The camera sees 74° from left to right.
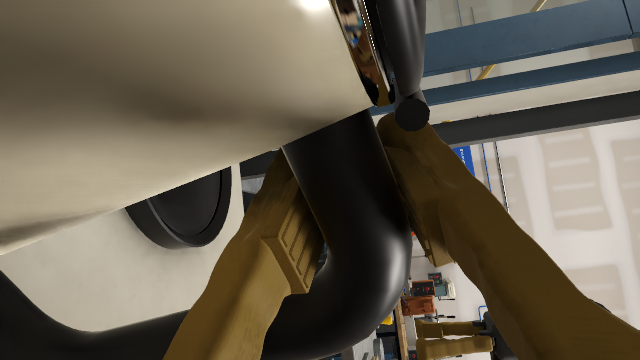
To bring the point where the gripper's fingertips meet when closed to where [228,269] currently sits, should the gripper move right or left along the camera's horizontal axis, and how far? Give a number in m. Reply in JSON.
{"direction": "left", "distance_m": 0.032}

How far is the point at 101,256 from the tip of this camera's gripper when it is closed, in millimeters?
232

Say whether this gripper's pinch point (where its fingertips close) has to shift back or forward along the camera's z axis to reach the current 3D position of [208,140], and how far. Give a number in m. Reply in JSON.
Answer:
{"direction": "back", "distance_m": 0.064}

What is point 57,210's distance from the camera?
0.082m

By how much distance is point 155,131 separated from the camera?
64 mm

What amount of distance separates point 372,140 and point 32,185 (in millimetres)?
69

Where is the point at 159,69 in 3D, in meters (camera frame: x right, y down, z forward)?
(-0.020, -0.014, 0.054)

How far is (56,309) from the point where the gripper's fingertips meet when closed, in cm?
21.7

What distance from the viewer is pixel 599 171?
6951 mm

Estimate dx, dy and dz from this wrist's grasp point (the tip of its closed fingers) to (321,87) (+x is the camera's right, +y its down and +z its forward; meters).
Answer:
(-0.011, -0.010, -0.069)

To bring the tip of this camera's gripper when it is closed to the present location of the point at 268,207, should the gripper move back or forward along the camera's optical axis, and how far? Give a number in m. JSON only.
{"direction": "back", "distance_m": 0.023}

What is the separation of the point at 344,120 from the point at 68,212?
0.197 ft

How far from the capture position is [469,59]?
58.91 inches

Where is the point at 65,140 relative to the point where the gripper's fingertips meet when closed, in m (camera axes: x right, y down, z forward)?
(-0.048, -0.001, -0.073)

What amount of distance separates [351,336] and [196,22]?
97mm

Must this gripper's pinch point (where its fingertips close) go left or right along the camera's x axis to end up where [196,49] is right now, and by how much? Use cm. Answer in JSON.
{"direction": "left", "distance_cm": 2.6}

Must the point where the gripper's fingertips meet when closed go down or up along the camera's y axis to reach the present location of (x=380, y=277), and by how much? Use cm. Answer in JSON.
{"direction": "down", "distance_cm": 3.0}

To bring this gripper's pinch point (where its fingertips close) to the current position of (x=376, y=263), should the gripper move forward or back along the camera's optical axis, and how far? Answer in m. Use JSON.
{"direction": "back", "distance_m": 0.026}

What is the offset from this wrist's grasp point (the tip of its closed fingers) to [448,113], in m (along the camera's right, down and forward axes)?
(0.500, -0.260, 1.571)

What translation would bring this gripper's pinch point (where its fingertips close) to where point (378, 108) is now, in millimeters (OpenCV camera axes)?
(205, -261, 1453)
